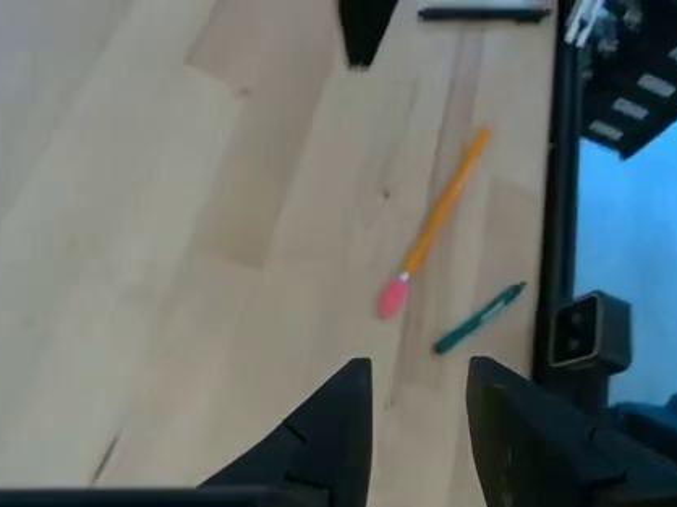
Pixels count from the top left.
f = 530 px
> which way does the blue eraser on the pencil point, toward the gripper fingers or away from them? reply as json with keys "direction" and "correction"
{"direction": "toward the gripper fingers", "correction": "the eraser is pink, not blue"}
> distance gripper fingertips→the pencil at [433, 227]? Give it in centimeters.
26.9
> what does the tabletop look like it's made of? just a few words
light-coloured wood
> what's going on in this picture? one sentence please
a black gripper is over a light wooden tabletop with an orange pencil that has a pink eraser, a green pen-like object and a dark pen-like object on it.
